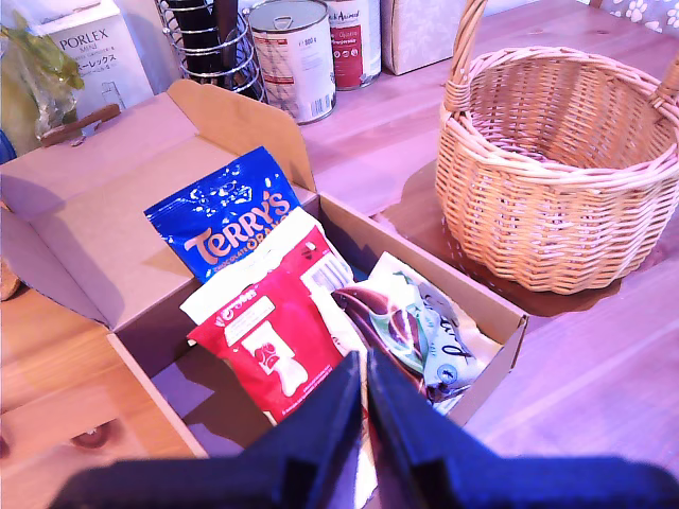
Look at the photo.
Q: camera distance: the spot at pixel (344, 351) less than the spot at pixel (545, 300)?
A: Yes.
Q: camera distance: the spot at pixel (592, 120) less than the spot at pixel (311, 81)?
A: Yes.
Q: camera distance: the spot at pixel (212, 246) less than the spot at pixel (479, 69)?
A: Yes.
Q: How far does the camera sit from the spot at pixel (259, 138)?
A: 16.5 inches.
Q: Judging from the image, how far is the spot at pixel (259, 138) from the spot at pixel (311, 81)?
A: 7.8 inches.
